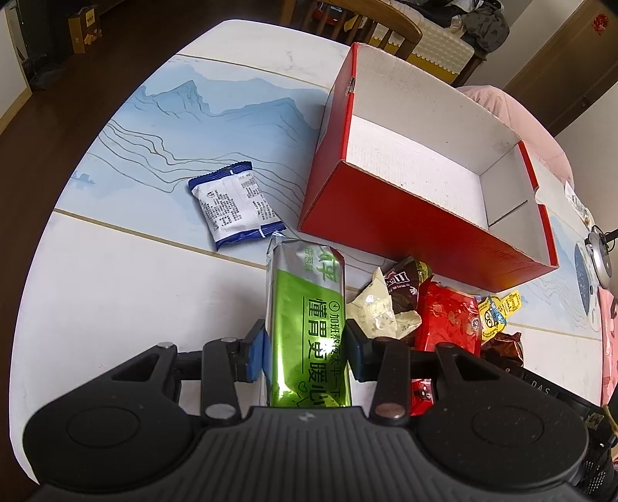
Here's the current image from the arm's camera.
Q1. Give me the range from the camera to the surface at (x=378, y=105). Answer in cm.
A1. 33.9 cm

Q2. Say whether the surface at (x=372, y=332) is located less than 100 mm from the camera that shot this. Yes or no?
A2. no

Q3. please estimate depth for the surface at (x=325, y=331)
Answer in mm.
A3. 137 mm

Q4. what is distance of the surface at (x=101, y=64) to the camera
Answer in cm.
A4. 114.1 cm

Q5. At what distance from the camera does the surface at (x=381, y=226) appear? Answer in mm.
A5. 236 mm

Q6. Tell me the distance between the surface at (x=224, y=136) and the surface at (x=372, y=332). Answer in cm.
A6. 25.0 cm

